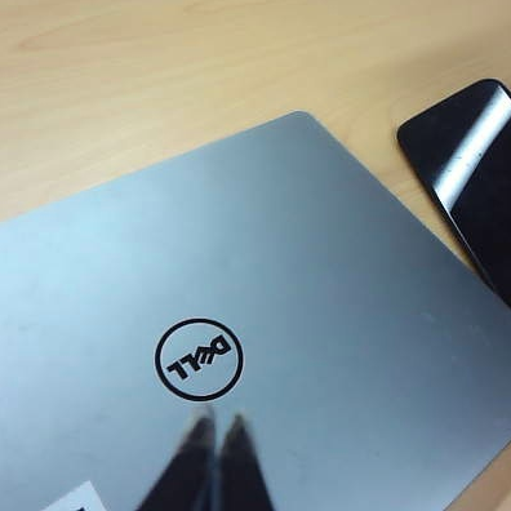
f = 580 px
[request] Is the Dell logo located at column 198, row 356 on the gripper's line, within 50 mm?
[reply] no
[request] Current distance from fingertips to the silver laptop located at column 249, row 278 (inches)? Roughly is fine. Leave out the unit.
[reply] 8
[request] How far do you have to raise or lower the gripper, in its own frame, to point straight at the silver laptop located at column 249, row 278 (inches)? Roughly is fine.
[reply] 4 down
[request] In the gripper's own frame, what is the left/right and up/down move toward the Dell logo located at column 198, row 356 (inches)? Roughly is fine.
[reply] 1 left, then 4 down
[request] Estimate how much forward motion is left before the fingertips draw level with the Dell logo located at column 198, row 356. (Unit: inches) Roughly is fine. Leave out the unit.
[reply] 5
